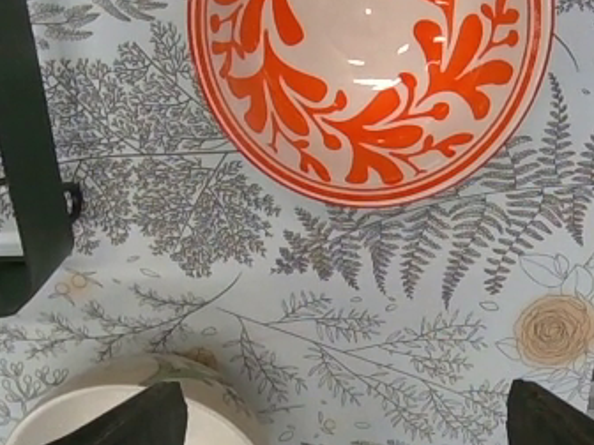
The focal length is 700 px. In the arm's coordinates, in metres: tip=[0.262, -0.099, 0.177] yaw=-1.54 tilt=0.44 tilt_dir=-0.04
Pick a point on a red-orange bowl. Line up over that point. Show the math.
Red-orange bowl: pixel (368, 34)
Where the gripper would land: (336, 187)
Gap right in the image ≈ 0.012 m
Gap up in the image ≈ 0.064 m
Image right, in the arm's axes = (cos(yaw), sin(yaw)) = (cos(-1.54), sin(-1.54)) = (0.031, -1.000)
Image up, in the arm's axes = (-sin(yaw), cos(yaw)) = (1.000, 0.031)
Move = gap right * image right + gap up * image up = 0.012 * (0.031, -1.000) + 0.064 * (1.000, 0.031) = (0.064, -0.010) m
New position = tip + move = (0.262, -0.099) + (0.064, -0.010) = (0.326, -0.109) m
Distance to move = sqrt(0.064^2 + (-0.010)^2) = 0.065 m
Lined up to begin with (within 0.02 m)? 0.065 >= 0.02, so no
